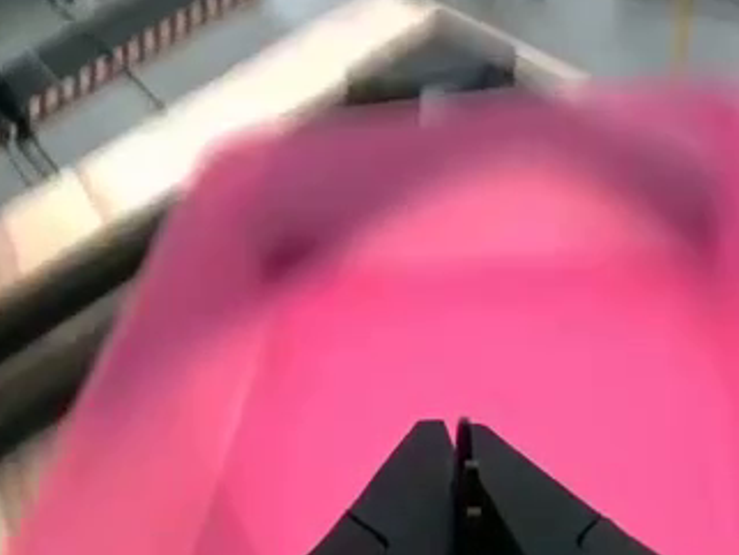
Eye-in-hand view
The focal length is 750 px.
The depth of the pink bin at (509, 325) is 27.2 cm.
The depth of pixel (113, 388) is 22.4 cm.
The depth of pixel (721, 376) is 23.1 cm.
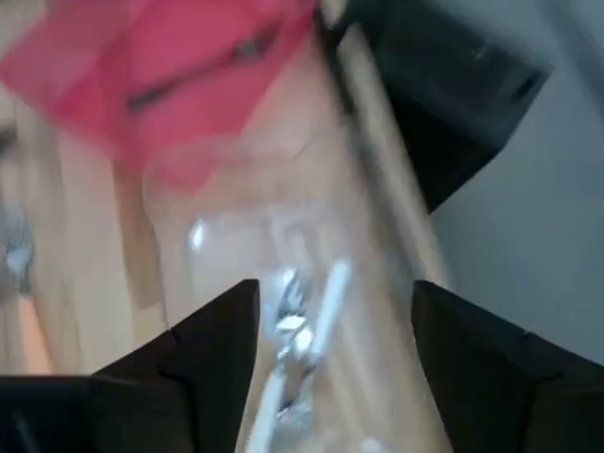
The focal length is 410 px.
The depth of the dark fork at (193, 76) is 41.2 cm.
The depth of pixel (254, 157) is 39.3 cm.
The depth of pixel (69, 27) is 36.9 cm.
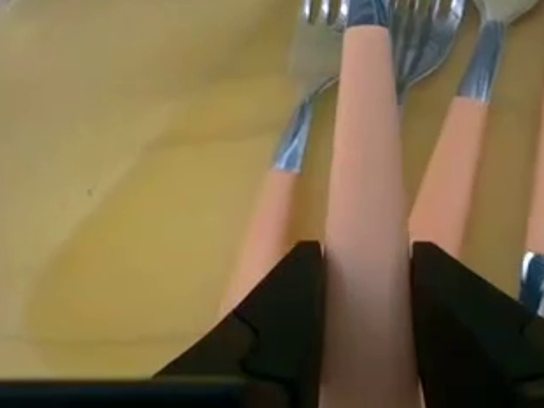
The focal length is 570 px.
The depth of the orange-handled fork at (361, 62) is 9.9 cm.
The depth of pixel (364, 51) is 9.9 cm.
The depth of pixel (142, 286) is 18.1 cm.
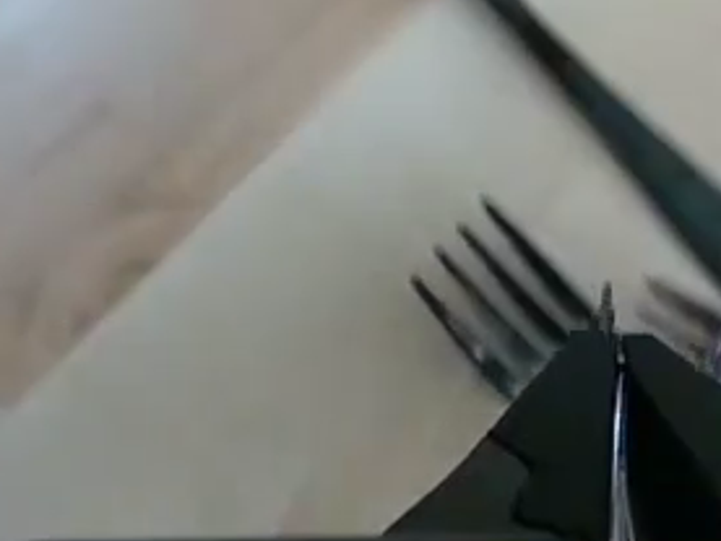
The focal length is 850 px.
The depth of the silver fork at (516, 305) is 15.1 cm.
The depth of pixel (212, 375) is 14.1 cm.
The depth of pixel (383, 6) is 14.3 cm.
